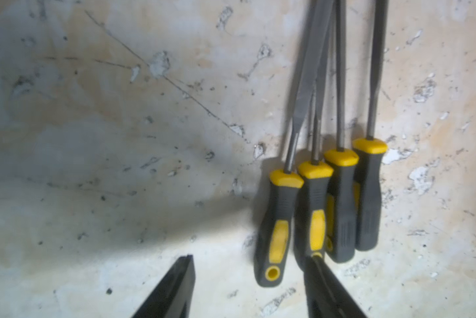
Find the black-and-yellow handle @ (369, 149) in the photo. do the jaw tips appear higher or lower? lower
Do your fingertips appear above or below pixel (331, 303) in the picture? above
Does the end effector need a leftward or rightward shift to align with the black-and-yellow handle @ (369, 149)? right
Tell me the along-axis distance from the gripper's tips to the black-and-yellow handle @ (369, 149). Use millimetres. around 38 millimetres
